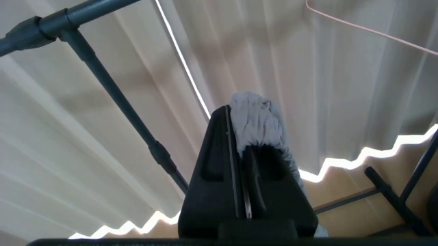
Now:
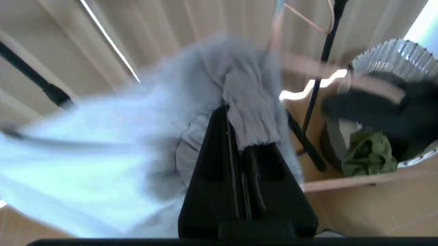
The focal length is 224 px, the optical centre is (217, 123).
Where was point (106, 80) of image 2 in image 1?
[185, 131]
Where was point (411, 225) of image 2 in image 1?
out of view
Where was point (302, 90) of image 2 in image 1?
[392, 147]
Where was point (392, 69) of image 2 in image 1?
out of view
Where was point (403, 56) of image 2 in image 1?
out of view
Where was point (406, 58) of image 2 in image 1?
out of view
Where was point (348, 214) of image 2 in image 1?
out of view
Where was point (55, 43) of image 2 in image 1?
[148, 97]
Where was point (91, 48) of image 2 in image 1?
[179, 101]
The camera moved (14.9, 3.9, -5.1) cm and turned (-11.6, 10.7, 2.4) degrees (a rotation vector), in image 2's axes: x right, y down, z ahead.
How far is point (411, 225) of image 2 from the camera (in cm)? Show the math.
Same point in image 1: out of view, so can't triangulate
Estimated depth ≈ 91.9 cm
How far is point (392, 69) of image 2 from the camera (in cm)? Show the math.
Same point in image 1: out of view, so can't triangulate
Estimated depth ≈ 96.1 cm
